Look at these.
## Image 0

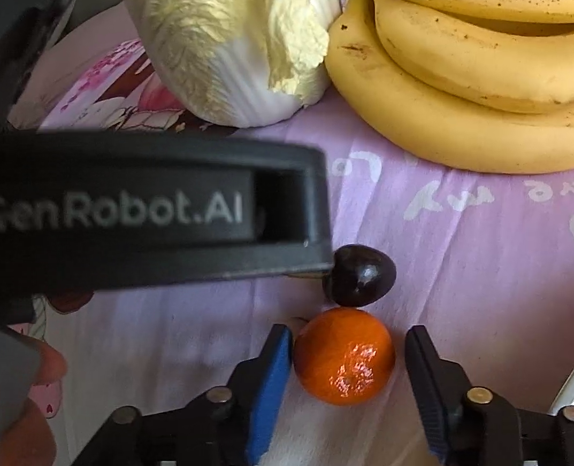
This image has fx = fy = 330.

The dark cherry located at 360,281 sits 4.7 in from the camera.
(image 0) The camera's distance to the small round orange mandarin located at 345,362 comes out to 4.1 in.
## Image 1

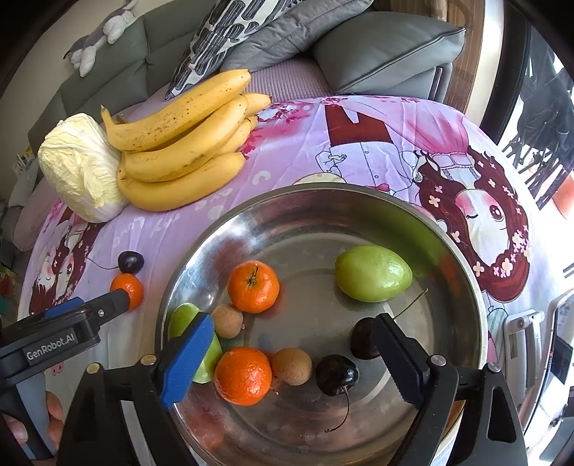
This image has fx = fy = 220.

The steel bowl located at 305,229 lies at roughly 7.2 in from the camera.
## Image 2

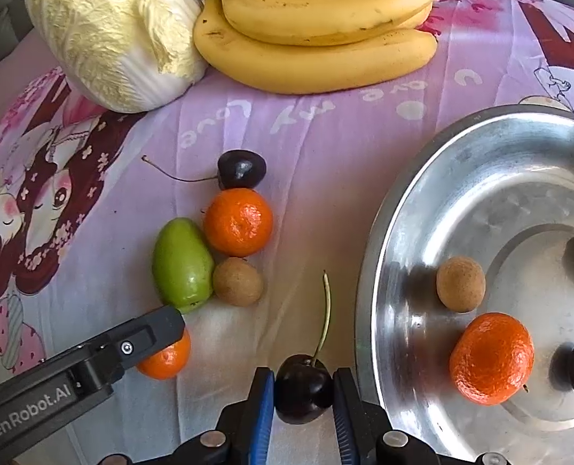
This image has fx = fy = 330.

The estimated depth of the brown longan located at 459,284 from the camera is 5.1 in.
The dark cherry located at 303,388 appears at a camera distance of 4.3 in.
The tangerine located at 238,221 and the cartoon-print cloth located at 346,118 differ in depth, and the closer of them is the tangerine.
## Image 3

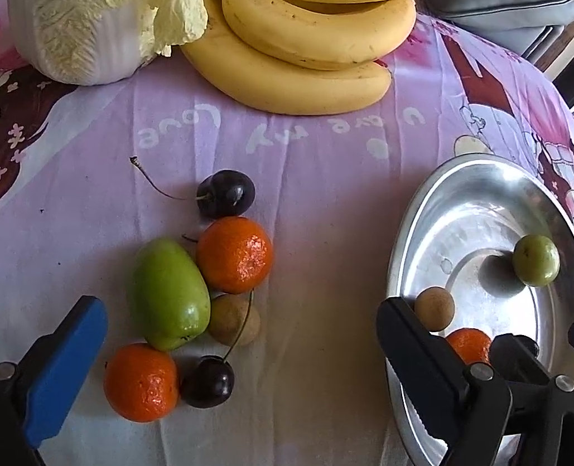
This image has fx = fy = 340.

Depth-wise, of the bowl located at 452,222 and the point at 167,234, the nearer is the point at 167,234.
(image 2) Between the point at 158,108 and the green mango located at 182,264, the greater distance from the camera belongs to the point at 158,108.
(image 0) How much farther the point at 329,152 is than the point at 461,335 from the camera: 2.4 in.
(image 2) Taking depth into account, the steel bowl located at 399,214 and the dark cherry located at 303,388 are 3.3 in apart.
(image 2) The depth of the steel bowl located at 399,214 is 5.4 in.
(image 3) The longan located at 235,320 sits 6.1 in from the camera.
